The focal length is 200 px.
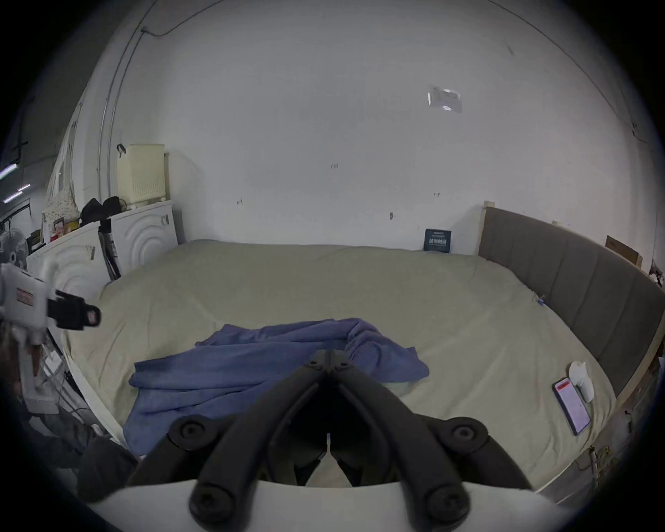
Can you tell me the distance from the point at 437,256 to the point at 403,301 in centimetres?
58.3

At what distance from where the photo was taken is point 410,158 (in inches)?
37.44

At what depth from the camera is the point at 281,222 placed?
1.19 metres

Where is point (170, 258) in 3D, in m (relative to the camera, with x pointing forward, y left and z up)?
(0.888, 0.935, 0.044)

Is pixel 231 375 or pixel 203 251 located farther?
pixel 203 251

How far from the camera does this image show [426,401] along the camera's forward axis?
0.868 feet

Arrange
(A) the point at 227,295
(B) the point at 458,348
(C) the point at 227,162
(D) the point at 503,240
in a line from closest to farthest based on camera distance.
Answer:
(B) the point at 458,348
(A) the point at 227,295
(D) the point at 503,240
(C) the point at 227,162

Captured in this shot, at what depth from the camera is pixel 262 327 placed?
449 millimetres

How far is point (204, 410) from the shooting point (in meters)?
0.22

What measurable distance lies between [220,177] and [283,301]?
1116 mm

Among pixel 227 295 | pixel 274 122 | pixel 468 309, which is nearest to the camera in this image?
pixel 468 309

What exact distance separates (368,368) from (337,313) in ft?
0.72

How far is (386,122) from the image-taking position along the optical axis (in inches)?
35.13

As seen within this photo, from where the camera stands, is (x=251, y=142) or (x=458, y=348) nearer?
(x=458, y=348)

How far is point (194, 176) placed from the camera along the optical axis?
114.9cm

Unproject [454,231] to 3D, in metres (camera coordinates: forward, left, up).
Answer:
(1.058, -0.755, 0.216)

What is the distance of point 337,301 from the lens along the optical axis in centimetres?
56.6

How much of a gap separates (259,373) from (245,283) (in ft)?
1.39

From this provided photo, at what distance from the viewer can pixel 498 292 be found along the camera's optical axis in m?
0.54

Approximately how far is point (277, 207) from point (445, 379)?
3.877 ft

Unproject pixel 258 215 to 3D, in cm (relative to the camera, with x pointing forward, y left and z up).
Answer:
(119.7, 47.8, 33.3)

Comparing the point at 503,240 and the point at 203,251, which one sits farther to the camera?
the point at 203,251

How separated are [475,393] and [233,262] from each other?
98.0cm
